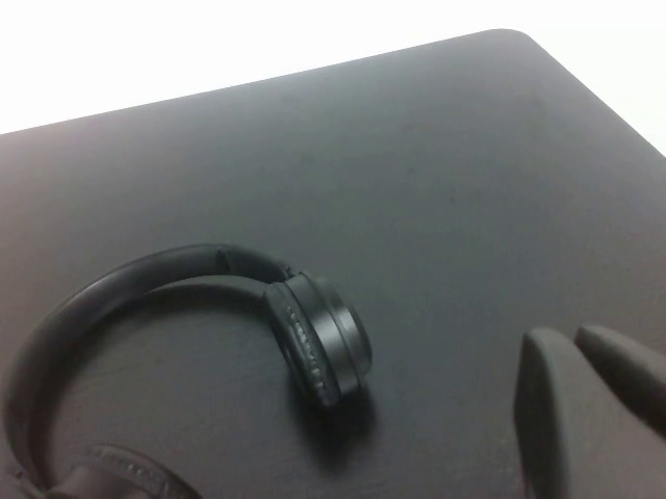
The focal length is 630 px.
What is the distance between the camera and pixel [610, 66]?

~56.6cm

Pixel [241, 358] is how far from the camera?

~36.6cm

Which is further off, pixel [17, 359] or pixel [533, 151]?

Pixel [533, 151]

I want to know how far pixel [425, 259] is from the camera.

~40.9cm

